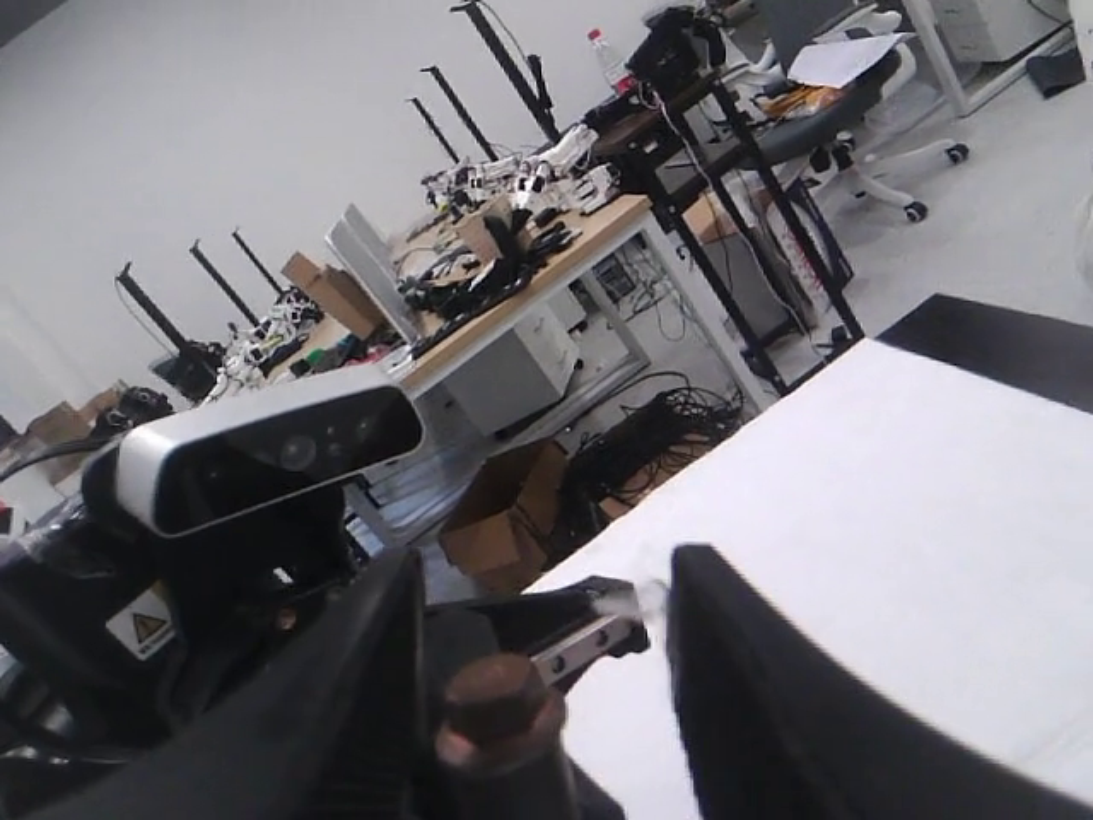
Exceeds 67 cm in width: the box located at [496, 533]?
No.
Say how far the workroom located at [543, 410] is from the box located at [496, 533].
I get 123.9 cm.
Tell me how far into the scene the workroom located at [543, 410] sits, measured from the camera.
Its depth is about 331.8 cm.
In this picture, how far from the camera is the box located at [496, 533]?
Roughly 211.1 cm from the viewpoint.
